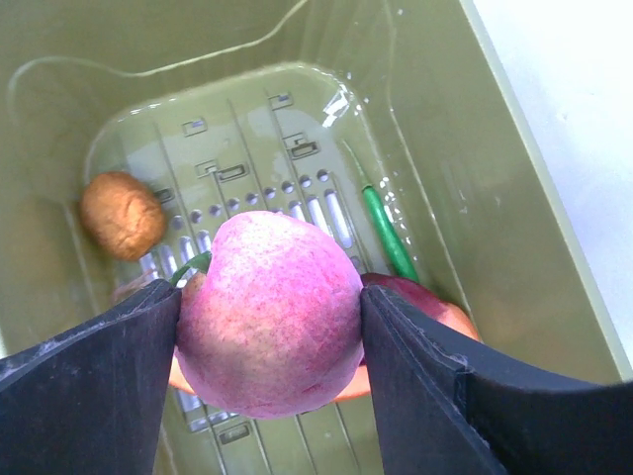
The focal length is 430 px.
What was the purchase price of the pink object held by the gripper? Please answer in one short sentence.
The price of the pink object cannot be determined from the photo.
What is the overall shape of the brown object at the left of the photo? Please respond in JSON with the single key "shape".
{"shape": "rounded"}
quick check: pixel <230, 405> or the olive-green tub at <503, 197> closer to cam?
Pixel <230, 405>
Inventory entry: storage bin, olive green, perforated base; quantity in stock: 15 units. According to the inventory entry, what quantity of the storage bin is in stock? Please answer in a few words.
15 units
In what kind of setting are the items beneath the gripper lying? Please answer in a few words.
Inside an olive-green plastic bin
